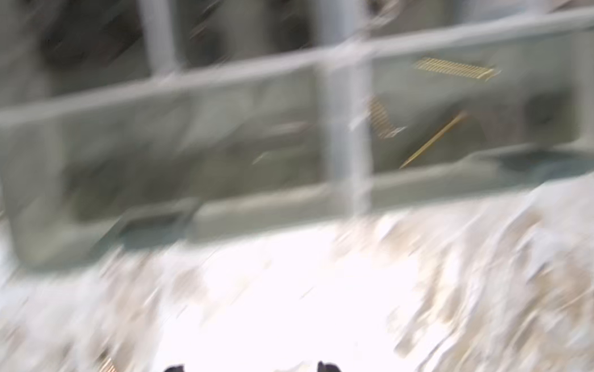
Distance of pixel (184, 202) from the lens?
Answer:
Close to 199mm.
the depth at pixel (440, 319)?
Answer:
About 240mm from the camera.
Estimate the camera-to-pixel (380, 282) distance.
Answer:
The depth is 230mm.
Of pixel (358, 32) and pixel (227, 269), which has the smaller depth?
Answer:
Should be pixel (358, 32).
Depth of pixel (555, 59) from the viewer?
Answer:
Depth: 225mm.
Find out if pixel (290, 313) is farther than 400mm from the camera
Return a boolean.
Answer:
false
